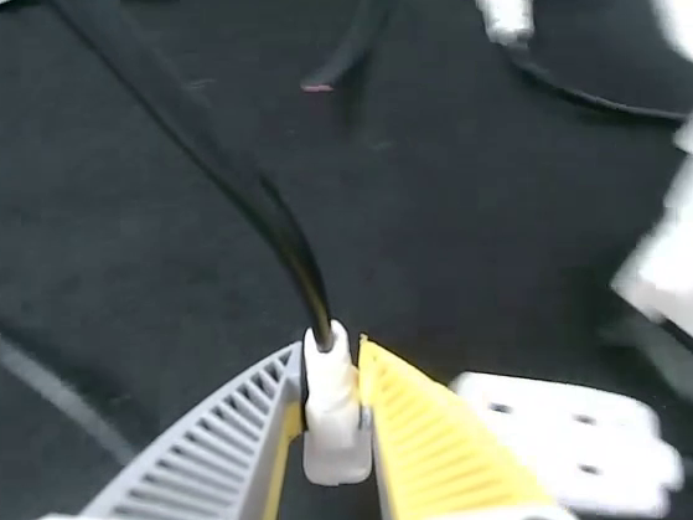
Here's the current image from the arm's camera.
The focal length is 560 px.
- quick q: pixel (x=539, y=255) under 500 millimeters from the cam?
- yep
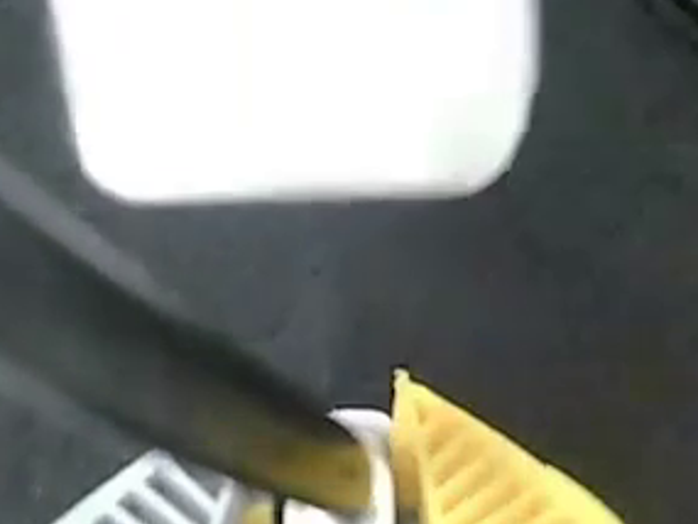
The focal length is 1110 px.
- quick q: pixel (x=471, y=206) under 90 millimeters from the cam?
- nope
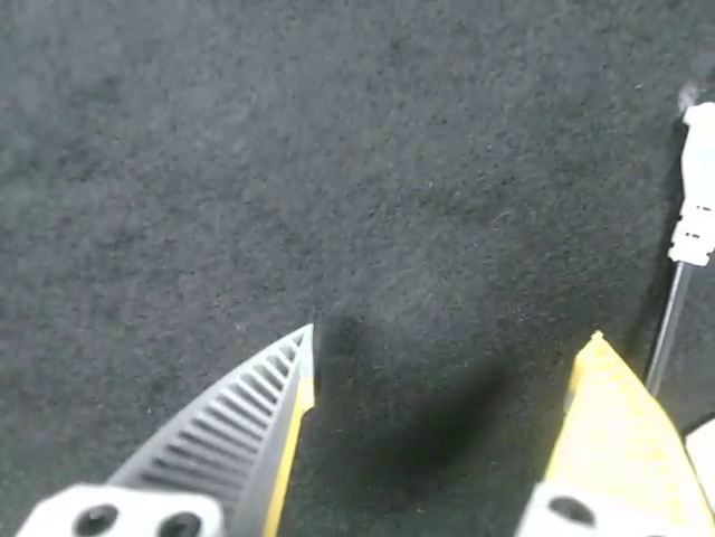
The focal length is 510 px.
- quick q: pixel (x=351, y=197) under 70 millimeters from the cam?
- nope
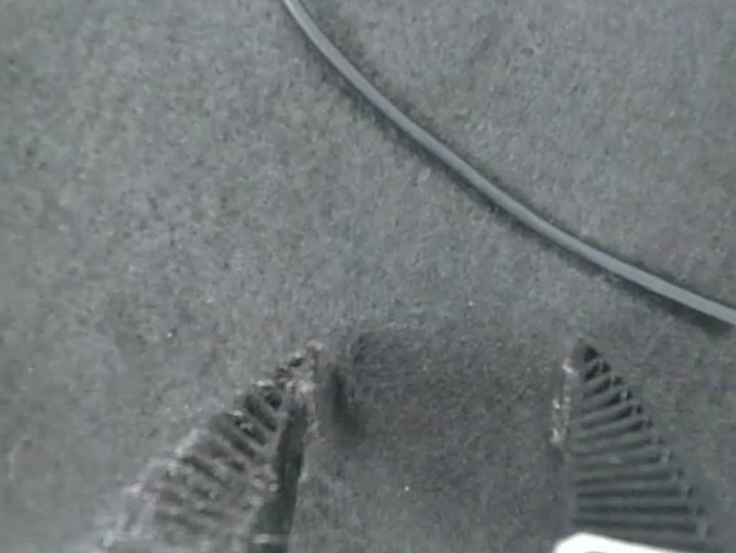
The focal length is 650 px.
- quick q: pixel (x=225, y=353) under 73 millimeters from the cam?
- nope
